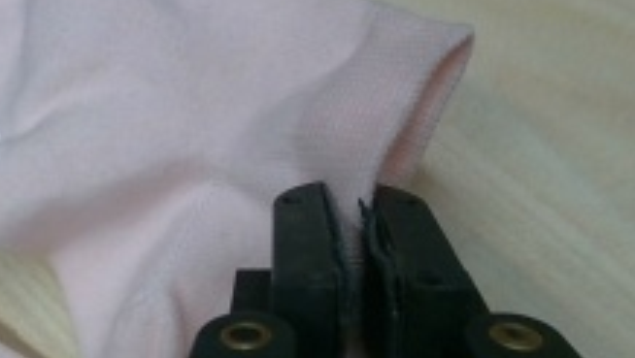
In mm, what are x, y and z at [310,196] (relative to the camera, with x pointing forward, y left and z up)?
(94, 1, -3)

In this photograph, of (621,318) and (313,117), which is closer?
(313,117)

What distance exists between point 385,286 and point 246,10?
0.200ft

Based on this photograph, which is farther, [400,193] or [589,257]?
[589,257]

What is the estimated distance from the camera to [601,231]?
0.128 metres

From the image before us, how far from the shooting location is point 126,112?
108 mm

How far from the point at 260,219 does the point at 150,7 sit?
0.153 feet

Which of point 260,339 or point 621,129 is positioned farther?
point 621,129

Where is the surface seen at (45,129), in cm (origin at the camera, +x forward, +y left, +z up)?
(11.3, 5.0, 0.9)

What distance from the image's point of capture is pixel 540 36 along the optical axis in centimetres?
14.5

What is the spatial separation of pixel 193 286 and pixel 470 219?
0.061 m

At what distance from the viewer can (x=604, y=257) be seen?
126 mm

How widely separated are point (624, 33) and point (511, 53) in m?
0.025

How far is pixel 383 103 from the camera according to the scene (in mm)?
99

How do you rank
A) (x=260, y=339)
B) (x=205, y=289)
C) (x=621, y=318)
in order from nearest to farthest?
(x=260, y=339)
(x=205, y=289)
(x=621, y=318)

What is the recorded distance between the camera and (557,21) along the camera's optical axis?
0.146 metres

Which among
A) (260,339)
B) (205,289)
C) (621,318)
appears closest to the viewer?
(260,339)

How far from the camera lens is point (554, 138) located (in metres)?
0.136

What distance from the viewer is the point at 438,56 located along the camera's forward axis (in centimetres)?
10.1

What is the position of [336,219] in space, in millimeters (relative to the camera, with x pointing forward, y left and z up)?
(95, -3, -6)

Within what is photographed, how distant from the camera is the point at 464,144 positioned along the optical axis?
5.38 inches

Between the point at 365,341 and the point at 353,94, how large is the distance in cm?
3.8
